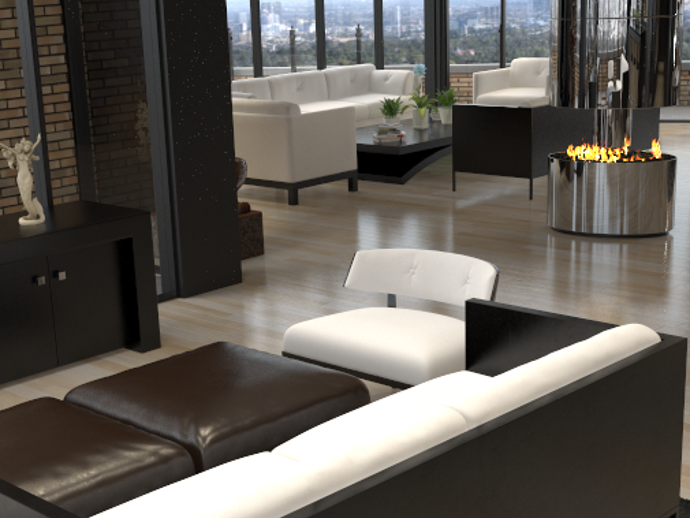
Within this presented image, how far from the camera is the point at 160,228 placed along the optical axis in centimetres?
726

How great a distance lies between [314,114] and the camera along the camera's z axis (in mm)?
10253

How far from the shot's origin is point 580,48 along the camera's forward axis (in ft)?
27.4

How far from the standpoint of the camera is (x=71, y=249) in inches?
230

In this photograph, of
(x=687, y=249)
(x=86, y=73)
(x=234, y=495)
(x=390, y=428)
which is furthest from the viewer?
(x=687, y=249)

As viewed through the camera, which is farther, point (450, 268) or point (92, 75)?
point (92, 75)

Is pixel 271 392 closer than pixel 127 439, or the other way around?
pixel 127 439

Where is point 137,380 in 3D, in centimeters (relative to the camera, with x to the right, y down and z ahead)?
(-76, 44, 435)

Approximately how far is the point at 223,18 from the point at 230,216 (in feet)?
3.93

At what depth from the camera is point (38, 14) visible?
254 inches

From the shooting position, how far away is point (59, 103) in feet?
21.7

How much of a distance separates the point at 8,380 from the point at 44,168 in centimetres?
132

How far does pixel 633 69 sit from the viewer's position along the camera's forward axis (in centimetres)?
825

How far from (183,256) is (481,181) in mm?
4392

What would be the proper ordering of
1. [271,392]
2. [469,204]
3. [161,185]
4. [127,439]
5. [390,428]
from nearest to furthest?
[390,428]
[127,439]
[271,392]
[161,185]
[469,204]

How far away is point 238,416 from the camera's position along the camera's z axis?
13.2 ft

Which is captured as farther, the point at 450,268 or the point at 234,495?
the point at 450,268

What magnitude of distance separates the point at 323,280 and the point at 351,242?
1111 mm

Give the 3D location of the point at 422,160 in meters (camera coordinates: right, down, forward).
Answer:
(0.70, -0.89, 11.15)

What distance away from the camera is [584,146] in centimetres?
866

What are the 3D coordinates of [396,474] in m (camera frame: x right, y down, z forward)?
(0.12, 0.50, 2.79)

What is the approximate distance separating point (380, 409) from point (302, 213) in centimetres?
603

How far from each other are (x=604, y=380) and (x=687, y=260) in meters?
4.67
